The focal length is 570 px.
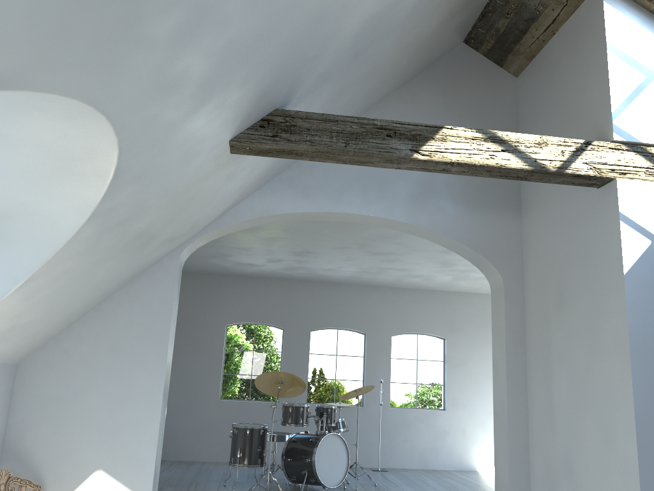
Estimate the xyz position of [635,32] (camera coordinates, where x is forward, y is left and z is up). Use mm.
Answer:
(3731, -2030, 1403)

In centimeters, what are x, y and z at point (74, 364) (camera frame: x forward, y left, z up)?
(403, 180, -85)

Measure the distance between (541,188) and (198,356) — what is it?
640cm

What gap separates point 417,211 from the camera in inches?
182

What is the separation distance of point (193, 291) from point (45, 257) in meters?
6.53

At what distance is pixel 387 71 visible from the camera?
424 centimetres

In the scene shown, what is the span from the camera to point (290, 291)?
9542 mm

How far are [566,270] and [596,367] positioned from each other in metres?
0.73

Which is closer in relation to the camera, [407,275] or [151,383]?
[151,383]

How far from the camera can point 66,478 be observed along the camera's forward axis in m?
3.86

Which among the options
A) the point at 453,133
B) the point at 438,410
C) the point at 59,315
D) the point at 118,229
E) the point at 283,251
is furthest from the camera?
the point at 438,410

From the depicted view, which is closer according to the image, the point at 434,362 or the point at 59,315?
the point at 59,315

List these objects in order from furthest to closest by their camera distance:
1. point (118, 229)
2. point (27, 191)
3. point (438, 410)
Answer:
point (438, 410) > point (118, 229) > point (27, 191)

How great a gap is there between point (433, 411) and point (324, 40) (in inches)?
302

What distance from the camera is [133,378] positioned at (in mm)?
4056

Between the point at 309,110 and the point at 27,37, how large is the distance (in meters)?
2.30

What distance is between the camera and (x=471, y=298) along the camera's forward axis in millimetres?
9906

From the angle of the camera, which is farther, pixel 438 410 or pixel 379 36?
pixel 438 410

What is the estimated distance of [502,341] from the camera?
14.8 feet

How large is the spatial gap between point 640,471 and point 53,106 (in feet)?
11.0

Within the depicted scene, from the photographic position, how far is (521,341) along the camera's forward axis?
4.48 metres

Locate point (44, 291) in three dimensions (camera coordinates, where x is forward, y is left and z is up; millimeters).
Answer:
(3215, 1604, -259)

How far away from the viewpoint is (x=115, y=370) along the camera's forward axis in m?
4.06
